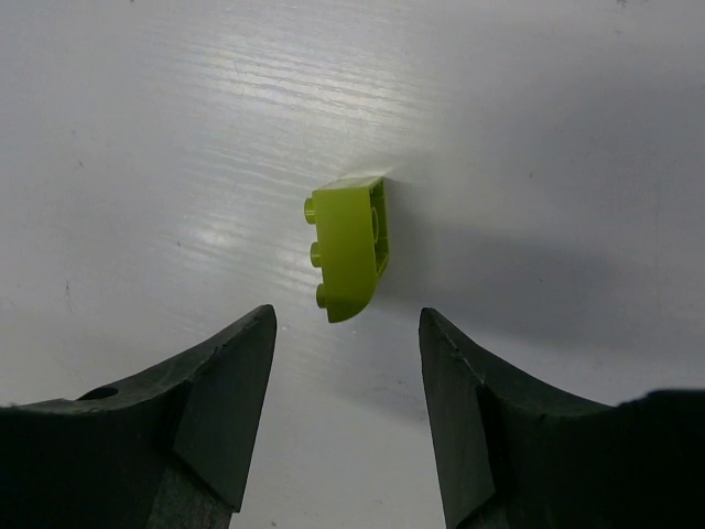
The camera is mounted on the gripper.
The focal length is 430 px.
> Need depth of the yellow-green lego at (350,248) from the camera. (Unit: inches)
5.5in
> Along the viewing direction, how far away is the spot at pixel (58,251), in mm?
203mm
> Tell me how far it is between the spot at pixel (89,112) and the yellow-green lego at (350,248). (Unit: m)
0.129m
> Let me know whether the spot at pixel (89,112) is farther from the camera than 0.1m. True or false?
True
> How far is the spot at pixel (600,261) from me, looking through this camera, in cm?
15.6cm
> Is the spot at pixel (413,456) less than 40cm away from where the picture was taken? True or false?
True
